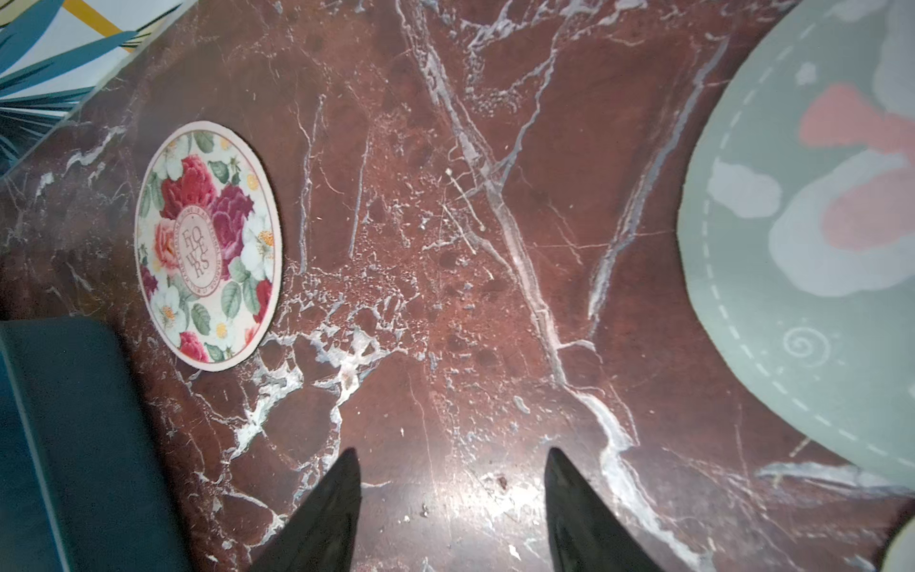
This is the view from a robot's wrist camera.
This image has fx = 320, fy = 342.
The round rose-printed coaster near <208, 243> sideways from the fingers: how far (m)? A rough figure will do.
0.19 metres to the left
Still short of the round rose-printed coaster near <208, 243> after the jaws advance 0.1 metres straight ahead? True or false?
true
